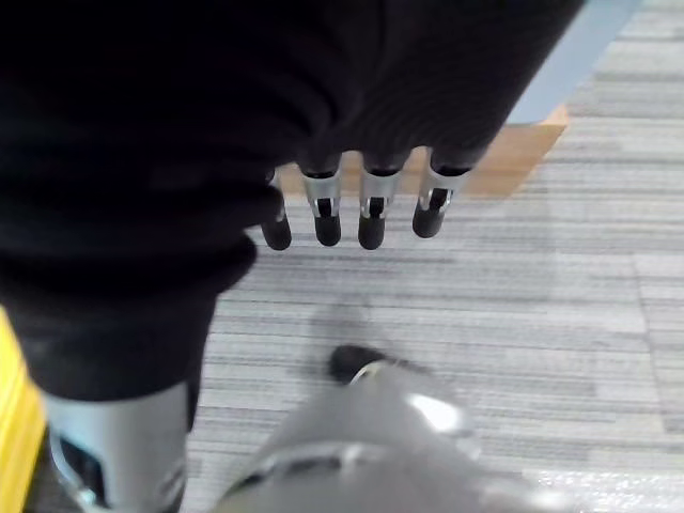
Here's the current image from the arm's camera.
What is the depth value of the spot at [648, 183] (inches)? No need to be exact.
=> 24 in.
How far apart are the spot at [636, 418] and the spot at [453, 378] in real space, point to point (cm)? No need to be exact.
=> 28 cm.
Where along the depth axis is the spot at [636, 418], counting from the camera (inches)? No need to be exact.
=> 20 in.
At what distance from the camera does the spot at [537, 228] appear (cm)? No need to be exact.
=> 60 cm.
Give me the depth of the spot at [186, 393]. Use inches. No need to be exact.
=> 3 in.
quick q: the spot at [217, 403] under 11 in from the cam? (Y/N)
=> N.
